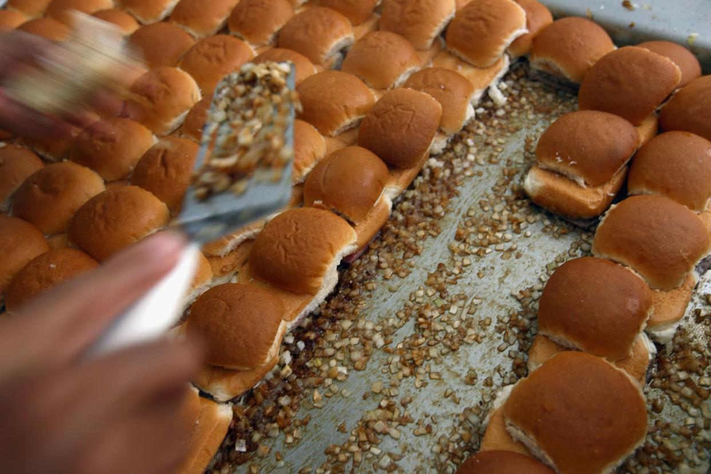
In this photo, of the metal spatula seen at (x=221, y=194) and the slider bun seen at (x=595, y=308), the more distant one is the slider bun.
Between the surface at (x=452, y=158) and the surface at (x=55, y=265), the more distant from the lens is the surface at (x=452, y=158).
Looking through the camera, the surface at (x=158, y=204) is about fifty-four centimetres away.
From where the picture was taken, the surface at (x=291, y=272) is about fifty centimetres away.
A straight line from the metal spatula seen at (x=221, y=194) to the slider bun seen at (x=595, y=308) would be twenty-five centimetres long.
